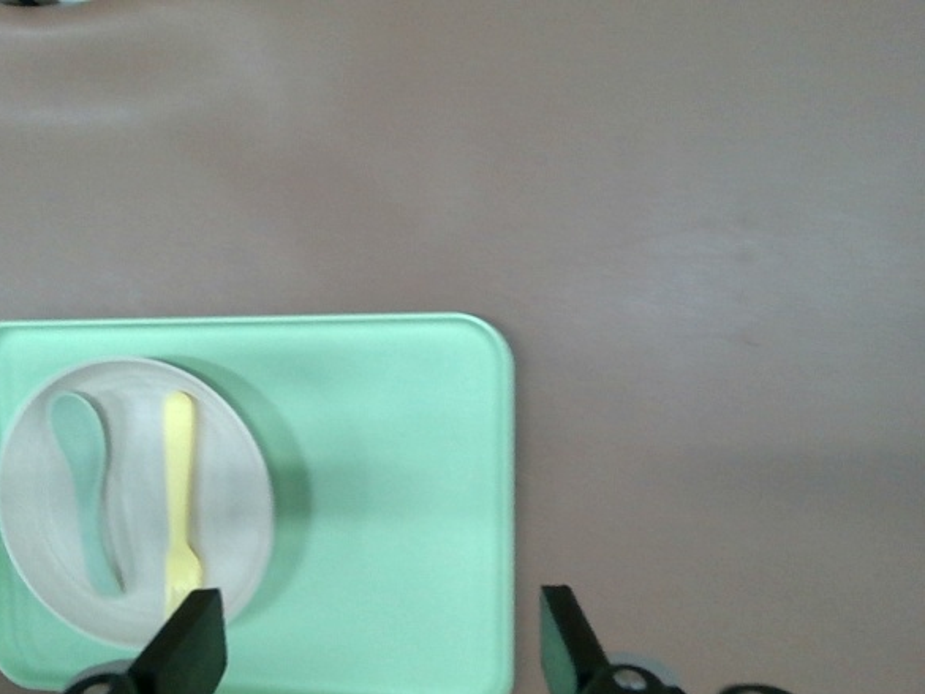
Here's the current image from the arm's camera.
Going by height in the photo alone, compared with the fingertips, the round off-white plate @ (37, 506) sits higher.
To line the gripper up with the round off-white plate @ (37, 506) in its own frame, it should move 255 mm left and 56 mm down.
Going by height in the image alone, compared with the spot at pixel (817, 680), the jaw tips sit higher.
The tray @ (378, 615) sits 260 mm from the gripper's fingertips.
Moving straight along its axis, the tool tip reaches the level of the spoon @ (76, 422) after 245 mm.
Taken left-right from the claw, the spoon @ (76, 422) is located 217 mm left.
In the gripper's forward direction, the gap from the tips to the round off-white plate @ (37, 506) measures 255 mm.
